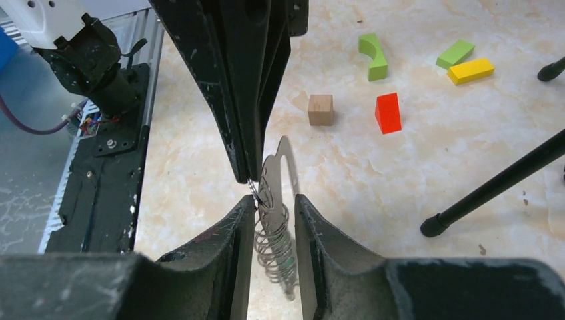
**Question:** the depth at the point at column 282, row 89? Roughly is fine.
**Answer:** Approximately 45 cm.

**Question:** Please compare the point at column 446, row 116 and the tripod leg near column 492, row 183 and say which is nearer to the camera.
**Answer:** The tripod leg near column 492, row 183.

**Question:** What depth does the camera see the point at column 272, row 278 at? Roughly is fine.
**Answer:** Approximately 30 cm.

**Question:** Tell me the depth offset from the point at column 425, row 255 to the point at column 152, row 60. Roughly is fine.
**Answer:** Approximately 26 cm.

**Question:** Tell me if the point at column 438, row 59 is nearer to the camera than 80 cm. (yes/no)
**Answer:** Yes.

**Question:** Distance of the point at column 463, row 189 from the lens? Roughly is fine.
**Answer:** Approximately 32 cm.

